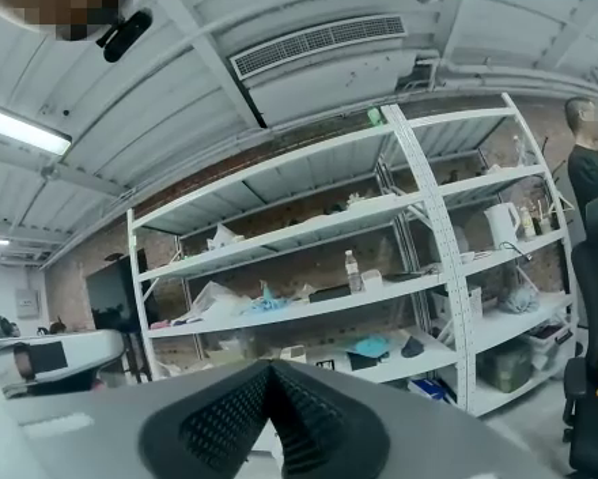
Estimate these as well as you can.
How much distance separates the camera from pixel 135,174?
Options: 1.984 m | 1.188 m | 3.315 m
1.984 m
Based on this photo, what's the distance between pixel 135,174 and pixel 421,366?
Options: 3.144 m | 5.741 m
3.144 m
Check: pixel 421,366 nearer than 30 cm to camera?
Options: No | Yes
No
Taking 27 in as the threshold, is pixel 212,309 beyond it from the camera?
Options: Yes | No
Yes
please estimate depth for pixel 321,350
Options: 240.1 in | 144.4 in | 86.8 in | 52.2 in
52.2 in
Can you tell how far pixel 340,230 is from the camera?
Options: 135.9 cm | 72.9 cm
135.9 cm
